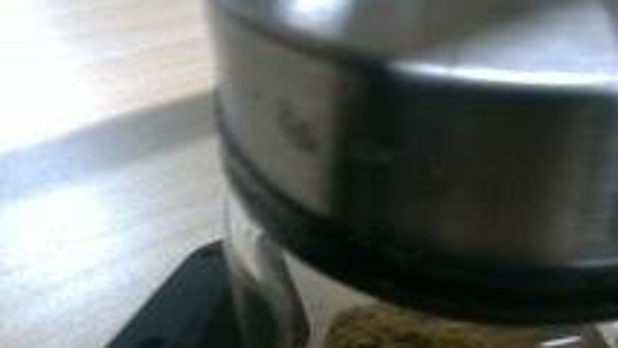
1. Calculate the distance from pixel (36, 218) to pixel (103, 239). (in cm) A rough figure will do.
roughly 3 cm
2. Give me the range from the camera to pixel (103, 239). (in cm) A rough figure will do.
Looks like 23 cm.
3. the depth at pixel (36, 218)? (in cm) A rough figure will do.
Close to 24 cm.
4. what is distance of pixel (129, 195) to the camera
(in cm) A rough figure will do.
That's 25 cm.
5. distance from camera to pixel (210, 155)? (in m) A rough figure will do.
I'd say 0.27 m.
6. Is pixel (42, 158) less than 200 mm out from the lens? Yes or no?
No.
